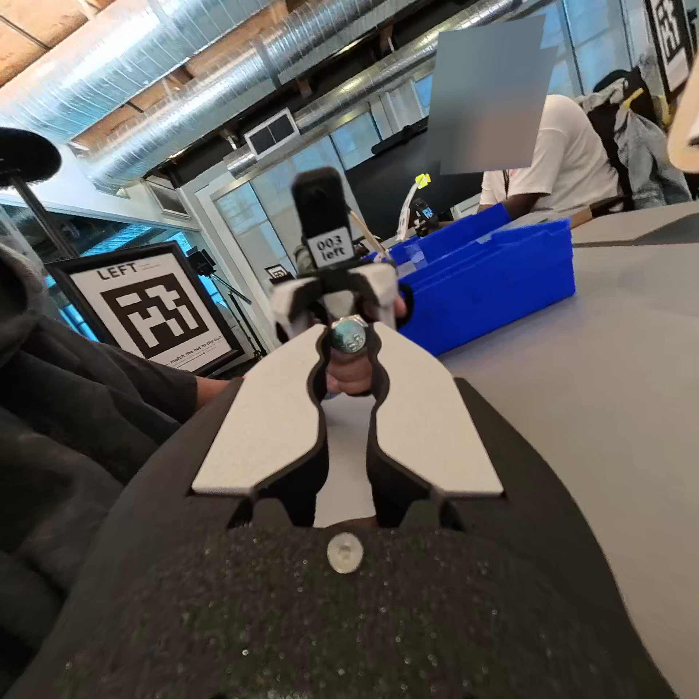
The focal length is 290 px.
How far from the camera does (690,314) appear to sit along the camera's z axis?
0.27m

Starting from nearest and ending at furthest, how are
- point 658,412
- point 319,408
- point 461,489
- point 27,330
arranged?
point 461,489 < point 319,408 < point 658,412 < point 27,330

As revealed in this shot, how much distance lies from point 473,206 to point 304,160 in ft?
9.17

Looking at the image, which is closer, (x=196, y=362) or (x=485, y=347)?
(x=485, y=347)

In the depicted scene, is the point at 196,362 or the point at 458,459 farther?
the point at 196,362

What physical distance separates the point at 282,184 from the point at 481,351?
533.5 cm

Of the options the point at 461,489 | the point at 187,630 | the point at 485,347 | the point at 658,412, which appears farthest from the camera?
the point at 485,347

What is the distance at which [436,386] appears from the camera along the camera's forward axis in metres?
0.09

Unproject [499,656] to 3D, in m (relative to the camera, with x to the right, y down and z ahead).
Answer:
(0.020, 0.041, 0.039)

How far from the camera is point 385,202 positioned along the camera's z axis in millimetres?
3723

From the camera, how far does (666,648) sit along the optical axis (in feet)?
0.37

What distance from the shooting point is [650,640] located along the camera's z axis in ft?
0.38

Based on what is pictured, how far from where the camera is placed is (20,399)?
256 mm

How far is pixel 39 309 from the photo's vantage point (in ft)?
0.96

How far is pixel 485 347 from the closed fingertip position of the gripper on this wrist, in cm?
31.3

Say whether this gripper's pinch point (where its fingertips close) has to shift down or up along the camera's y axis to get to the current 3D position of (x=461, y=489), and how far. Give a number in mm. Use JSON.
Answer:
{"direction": "down", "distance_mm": 40}

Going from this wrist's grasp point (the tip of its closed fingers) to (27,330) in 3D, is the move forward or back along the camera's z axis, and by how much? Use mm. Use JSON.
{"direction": "forward", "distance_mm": 131}

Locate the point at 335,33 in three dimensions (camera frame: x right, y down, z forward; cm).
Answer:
(-12.6, -285.1, 264.5)

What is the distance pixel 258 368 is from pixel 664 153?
59.86 inches

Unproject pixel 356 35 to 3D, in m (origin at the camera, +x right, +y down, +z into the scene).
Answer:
(0.068, -2.984, 2.790)

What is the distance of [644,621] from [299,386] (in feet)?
0.57

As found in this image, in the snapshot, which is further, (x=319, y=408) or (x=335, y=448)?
(x=335, y=448)

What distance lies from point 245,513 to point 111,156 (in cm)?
414.4

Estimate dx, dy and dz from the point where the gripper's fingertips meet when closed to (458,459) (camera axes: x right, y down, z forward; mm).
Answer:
(26, 35, -75)

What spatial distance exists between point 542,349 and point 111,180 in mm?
4247

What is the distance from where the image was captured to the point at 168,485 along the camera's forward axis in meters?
0.06

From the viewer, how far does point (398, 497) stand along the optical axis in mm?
71
